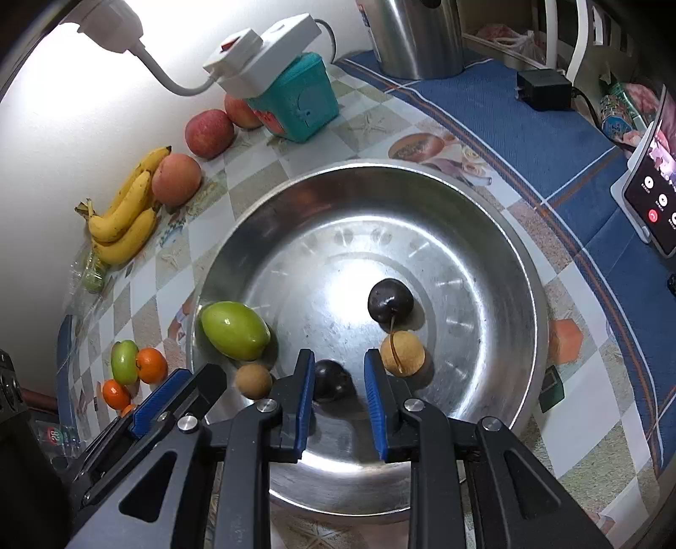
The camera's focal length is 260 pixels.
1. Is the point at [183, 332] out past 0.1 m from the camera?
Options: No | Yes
Yes
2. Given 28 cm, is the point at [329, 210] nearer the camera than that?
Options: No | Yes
Yes
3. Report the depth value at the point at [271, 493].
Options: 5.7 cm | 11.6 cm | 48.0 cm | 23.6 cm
11.6 cm
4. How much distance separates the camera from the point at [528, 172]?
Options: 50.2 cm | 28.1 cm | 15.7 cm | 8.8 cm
15.7 cm
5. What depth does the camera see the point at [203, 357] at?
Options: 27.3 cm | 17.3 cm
17.3 cm
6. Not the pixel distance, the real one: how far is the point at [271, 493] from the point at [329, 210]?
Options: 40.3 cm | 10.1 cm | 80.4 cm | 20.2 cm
20.2 cm
